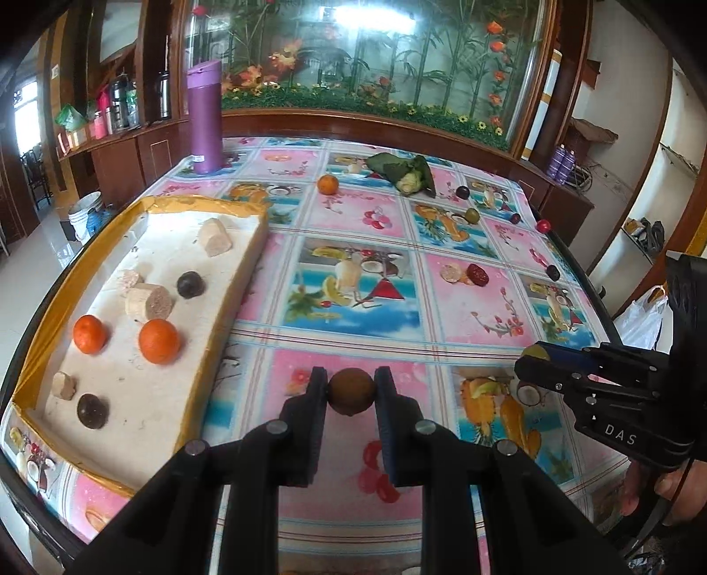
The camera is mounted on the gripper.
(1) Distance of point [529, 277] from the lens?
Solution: Roughly 12.9 inches from the viewpoint.
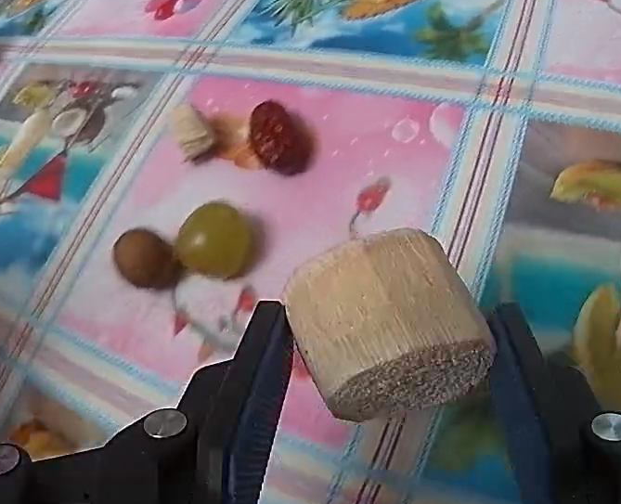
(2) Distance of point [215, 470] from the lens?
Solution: Roughly 3.1 inches from the viewpoint.
